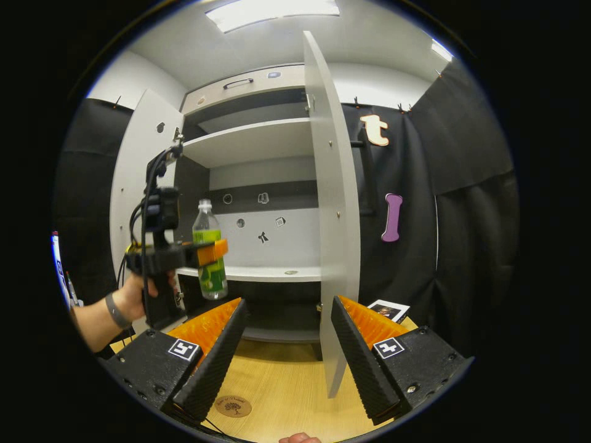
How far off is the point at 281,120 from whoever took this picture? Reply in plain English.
Along the camera's viewing axis, the point at 281,120 is 42 cm out.
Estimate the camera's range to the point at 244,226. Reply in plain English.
From where the picture was taken, the point at 244,226 is about 73 cm away.
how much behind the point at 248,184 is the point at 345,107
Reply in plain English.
The depth gap between the point at 248,184 and the farther point at 345,107 is 22 cm.
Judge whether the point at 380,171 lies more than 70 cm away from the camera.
Yep.
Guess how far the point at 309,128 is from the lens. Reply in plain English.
The point at 309,128 sits 45 cm from the camera.
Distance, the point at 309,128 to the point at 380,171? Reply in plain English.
The distance of the point at 309,128 from the point at 380,171 is about 65 cm.
